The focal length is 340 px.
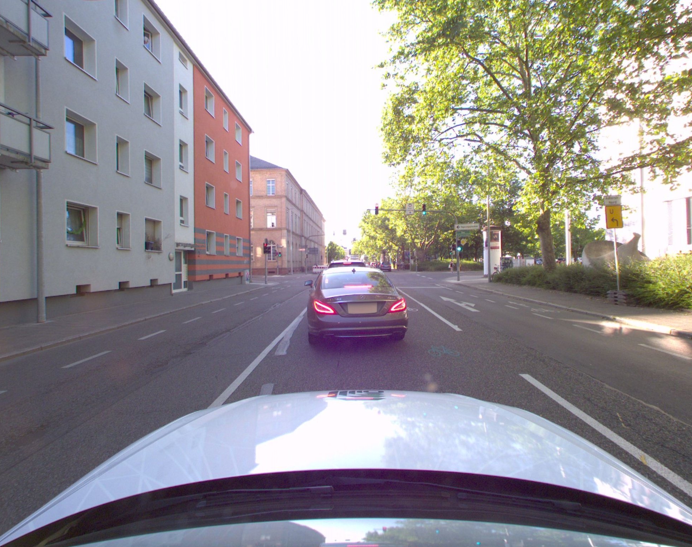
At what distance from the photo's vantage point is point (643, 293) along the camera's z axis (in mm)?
10175

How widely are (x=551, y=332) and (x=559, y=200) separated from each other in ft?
43.0

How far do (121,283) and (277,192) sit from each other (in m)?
33.2

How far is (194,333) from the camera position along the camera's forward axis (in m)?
8.20

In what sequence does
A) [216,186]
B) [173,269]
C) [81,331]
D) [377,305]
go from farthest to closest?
[216,186]
[173,269]
[81,331]
[377,305]

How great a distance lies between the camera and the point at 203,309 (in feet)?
41.0

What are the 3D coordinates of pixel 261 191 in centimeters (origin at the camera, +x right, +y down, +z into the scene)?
(-1091, -1059, 4448)

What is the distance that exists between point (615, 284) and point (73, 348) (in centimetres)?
1503

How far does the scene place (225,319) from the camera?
1003 centimetres

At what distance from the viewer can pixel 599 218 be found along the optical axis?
1851 inches

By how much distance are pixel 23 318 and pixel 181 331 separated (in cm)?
457

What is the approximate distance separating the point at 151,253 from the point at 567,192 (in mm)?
20558

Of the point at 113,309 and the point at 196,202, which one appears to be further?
the point at 196,202

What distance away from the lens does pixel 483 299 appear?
1399cm

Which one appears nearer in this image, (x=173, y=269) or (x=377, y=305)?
(x=377, y=305)

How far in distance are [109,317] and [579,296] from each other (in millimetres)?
16294

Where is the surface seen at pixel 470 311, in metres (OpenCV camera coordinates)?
(3.83, 1.13, 10.55)

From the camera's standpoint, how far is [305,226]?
59566 mm

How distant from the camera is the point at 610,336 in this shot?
6.92 meters

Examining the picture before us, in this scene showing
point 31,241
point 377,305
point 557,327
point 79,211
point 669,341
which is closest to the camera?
point 377,305

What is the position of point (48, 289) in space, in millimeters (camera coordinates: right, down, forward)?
(-8259, 413, 9718)

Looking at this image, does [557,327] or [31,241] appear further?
[31,241]

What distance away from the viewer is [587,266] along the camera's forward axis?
13809mm
